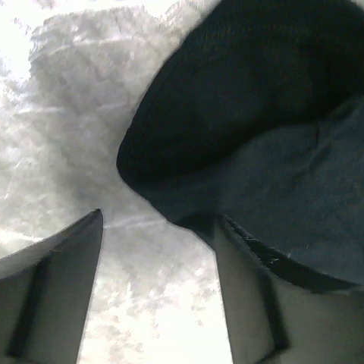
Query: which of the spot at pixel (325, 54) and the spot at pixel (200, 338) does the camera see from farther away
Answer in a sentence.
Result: The spot at pixel (200, 338) is more distant.
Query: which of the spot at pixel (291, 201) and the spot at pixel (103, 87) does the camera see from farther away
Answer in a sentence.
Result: The spot at pixel (291, 201) is more distant.
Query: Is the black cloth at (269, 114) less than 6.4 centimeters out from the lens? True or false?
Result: False
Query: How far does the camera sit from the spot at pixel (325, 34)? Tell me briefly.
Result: 12.1 centimeters, roughly.
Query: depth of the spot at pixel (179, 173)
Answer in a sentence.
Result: The camera is 14.4 centimeters from the spot at pixel (179, 173).
